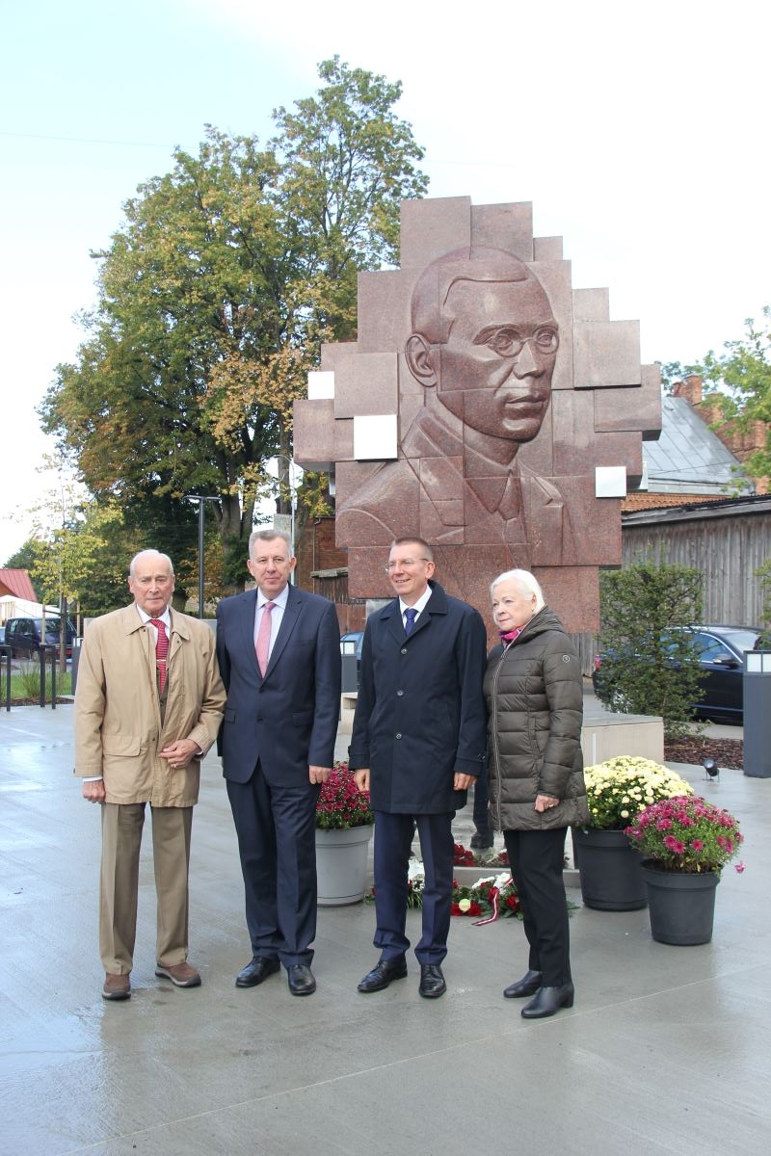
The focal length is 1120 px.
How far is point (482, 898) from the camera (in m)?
5.996
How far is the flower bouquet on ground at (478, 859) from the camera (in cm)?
663.3
